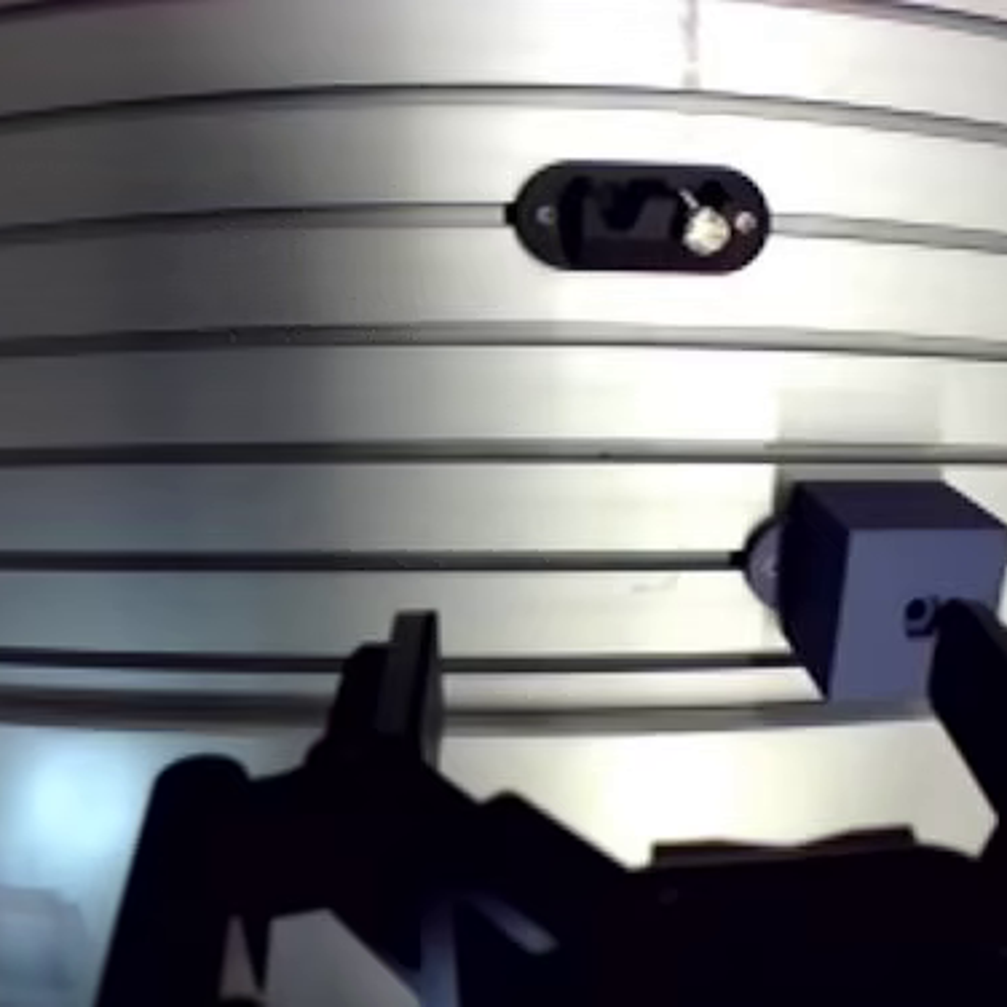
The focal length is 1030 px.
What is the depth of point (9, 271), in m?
0.40
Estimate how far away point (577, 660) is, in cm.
47.3
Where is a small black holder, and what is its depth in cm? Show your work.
Position in the image: (636, 212)
Edge pixels: (507, 213), (769, 221)
Size in pixels = √((769 − 507)² + (221 − 213)²) = 262 px
Physical size ≈ 10.8 cm
Distance from the camera = focal length × physical size / size in pixels = 1030 × 10.8 / 262 = 42.5 cm
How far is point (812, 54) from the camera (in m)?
0.39
